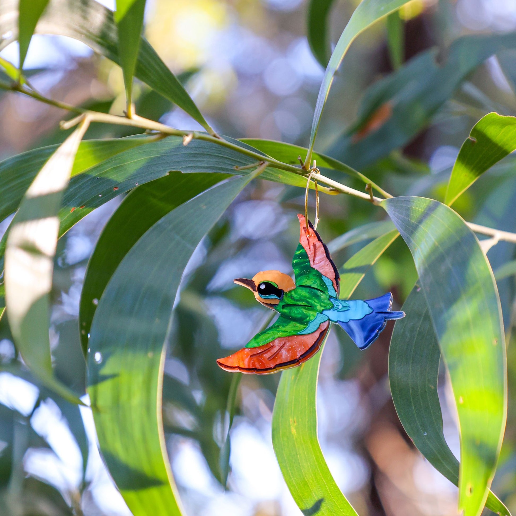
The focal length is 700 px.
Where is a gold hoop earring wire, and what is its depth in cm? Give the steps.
Location: (316, 197)
Edge pixels: (309, 232), (314, 160)
Span in the image = sqrt((314 - 309)^2 + (232 - 160)^2) = 72 px
Real span ≈ 2.3 cm
Depth = focal length * real span / span in the image = 700 * 2.3 / 72 = 22.4 cm
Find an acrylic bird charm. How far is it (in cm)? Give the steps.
Location: (306, 310)
Edge pixels: (219, 364), (390, 293)
Span in the image = sqrt((390 - 219)^2 + (364 - 293)^2) = 185 px
Real span ≈ 5.6 cm
Depth = focal length * real span / span in the image = 700 * 5.6 / 185 = 21.2 cm
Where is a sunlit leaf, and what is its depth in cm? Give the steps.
Location: (144, 350)
Edge pixels: (134, 515), (173, 210)
Span in the image = sqrt((173 - 134)^2 + (515 - 210)^2) = 307 px
Real span ≈ 7.9 cm
Depth = focal length * real span / span in the image = 700 * 7.9 / 307 = 18.0 cm
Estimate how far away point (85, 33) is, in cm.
21.4
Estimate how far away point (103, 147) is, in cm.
19.7
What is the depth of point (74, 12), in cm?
21.0
